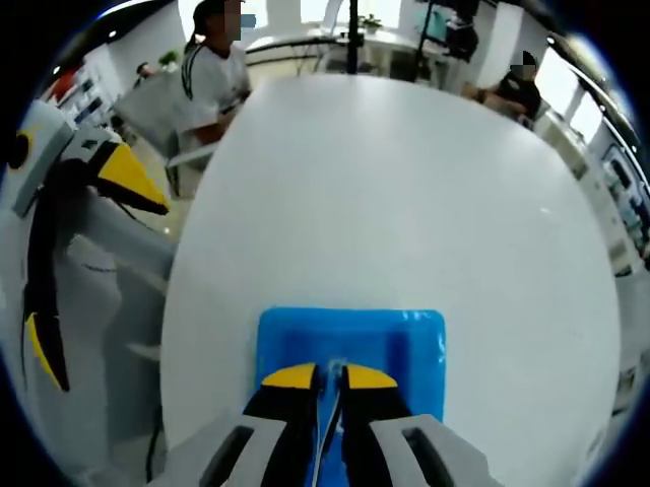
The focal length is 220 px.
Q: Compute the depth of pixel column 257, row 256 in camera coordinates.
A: Somewhere near 20.4 cm.
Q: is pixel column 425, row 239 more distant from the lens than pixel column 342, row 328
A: Yes.
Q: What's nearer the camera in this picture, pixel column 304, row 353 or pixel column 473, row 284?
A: Pixel column 304, row 353 is closer to the camera.
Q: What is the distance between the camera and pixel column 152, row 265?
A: About 18.9 cm.
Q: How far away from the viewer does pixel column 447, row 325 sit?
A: It's roughly 17.6 cm from the lens.
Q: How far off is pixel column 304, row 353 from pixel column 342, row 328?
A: It's about 4.0 cm.
